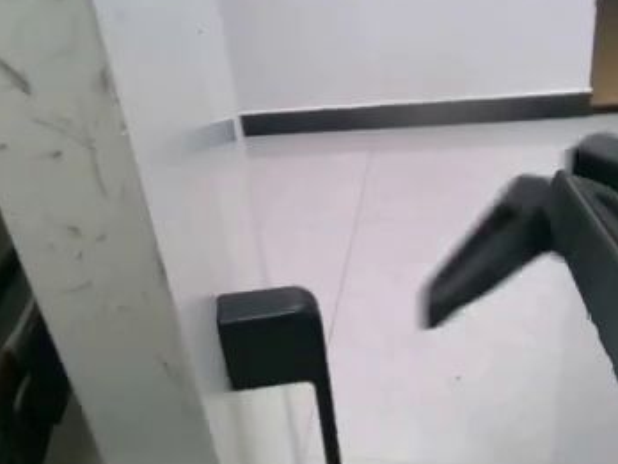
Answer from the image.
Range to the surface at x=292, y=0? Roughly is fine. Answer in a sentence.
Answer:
It's about 143 centimeters away.
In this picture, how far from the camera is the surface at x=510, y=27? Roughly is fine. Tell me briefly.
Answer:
About 150 centimeters.
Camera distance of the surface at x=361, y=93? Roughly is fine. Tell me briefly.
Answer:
Somewhere near 153 centimeters.
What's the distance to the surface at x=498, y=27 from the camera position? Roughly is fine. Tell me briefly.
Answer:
Roughly 150 centimeters.
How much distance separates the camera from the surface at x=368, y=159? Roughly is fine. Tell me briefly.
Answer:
144 centimeters or so.
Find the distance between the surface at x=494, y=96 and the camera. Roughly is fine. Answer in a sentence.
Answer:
Its depth is about 158 centimeters.
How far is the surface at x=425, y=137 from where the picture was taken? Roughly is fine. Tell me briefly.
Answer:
Roughly 154 centimeters from the viewpoint.
